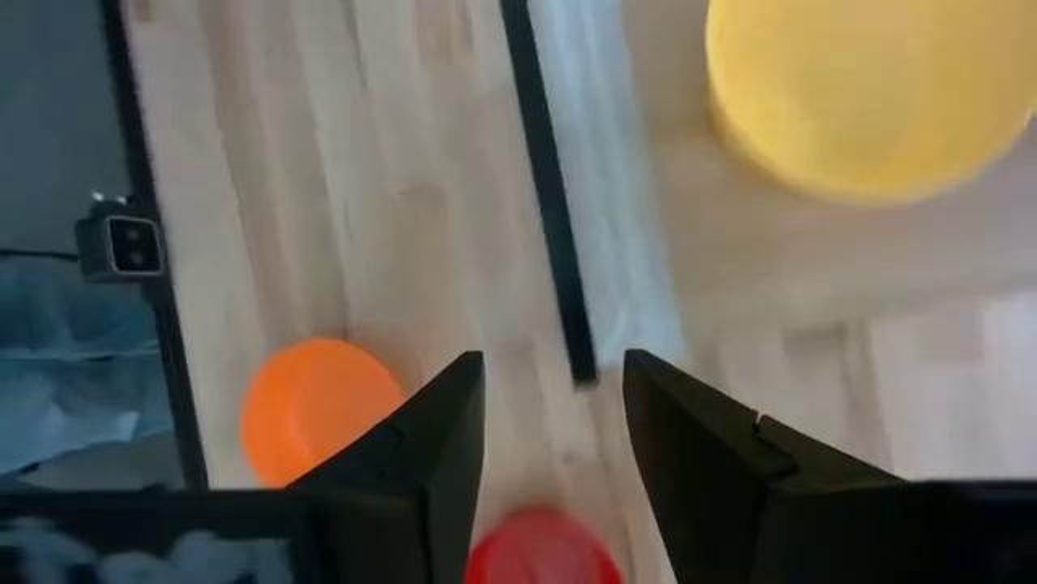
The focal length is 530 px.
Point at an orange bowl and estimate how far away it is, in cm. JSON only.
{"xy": [326, 391], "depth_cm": 40.1}
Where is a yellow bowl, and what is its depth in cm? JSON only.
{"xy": [877, 90], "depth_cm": 23.4}
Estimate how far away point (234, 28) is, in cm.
41.4
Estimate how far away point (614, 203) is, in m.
0.242
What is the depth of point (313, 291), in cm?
40.6
